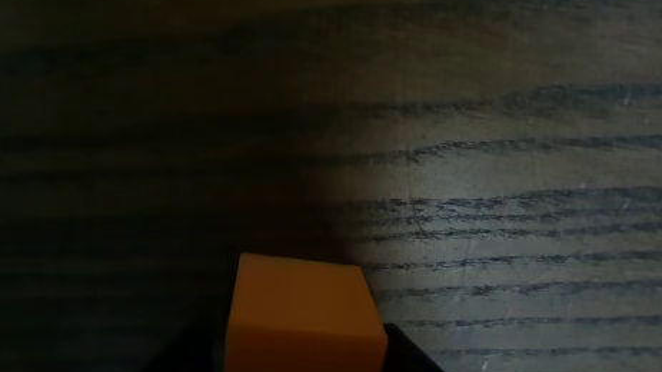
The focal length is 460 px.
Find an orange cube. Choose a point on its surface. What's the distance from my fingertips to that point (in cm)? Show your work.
Where the fingertips would meet: at (289, 350), depth: about 9.7 cm
Orange cube: at (305, 349), depth: about 7.4 cm
Ahead = object depth - fingertip depth = 7.4 - 9.7 = -2.3 cm
Right of the fingertips: about 0.3 cm
Down from the fingertips: about -0.8 cm
Straight-line distance = sqrt(ahead^2 + right^2 + down^2) = sqrt((-2.3)^2 + 0.3^2 + (-0.8)^2) = 2.5 cm
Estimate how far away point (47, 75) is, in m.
0.08
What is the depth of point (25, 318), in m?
0.10
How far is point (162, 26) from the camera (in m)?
0.08
